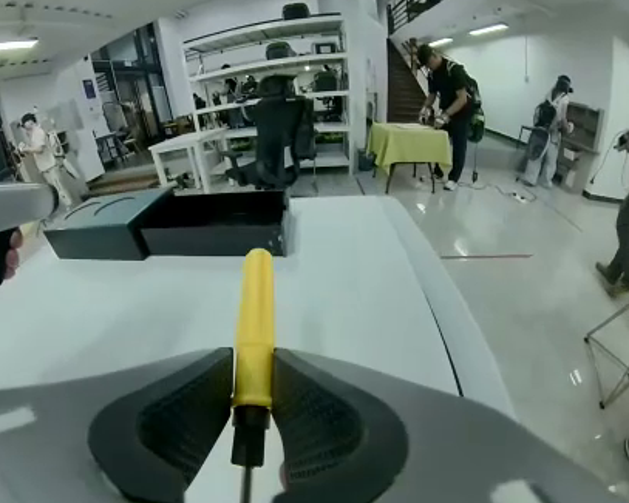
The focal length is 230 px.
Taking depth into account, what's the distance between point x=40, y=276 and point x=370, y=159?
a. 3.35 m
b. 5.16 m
a. 3.35 m

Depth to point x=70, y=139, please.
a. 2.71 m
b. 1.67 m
a. 2.71 m

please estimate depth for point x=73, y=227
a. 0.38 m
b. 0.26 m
b. 0.26 m

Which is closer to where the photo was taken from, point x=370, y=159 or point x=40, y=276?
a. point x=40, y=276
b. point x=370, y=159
a. point x=40, y=276

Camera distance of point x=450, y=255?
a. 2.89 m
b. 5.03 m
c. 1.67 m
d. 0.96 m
c. 1.67 m

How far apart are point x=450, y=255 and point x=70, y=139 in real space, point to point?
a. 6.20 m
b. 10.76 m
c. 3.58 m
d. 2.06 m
a. 6.20 m

